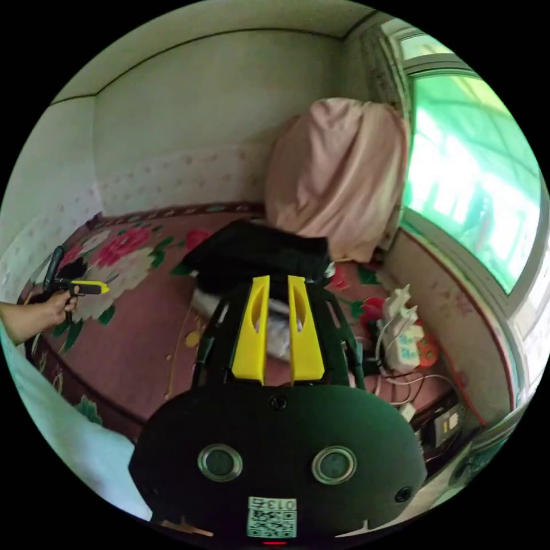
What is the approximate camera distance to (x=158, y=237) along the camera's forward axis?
3.538 feet

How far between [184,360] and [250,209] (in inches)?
54.71

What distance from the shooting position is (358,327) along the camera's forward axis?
57.0 cm

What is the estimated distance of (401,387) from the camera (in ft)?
1.273

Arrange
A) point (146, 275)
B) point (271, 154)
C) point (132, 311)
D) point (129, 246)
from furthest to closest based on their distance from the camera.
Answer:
point (271, 154)
point (129, 246)
point (146, 275)
point (132, 311)

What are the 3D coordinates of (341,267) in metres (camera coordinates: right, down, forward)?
(0.379, -0.060, 0.859)

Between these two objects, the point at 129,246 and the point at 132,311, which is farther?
the point at 129,246

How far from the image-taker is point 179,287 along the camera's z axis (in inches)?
27.53

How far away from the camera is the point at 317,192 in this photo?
747 mm

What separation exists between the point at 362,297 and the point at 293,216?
21.68 inches

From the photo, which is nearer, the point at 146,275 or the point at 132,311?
the point at 132,311

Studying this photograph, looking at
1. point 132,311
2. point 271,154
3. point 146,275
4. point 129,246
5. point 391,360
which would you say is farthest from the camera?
point 271,154

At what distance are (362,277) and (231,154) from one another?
1609mm

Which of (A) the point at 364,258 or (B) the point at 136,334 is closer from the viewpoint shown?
(B) the point at 136,334

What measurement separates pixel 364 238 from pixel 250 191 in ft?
4.191

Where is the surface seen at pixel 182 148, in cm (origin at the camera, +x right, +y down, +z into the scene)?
(-95.2, -135.5, 120.2)

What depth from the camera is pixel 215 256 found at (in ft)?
1.457

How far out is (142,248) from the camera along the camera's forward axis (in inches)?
37.45

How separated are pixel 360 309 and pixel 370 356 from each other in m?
0.225

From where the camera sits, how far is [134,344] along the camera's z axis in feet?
1.481

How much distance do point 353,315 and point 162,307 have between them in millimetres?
816

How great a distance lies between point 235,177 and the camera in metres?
1.466

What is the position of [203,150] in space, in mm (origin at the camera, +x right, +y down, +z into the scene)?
(-711, -1300, 1247)
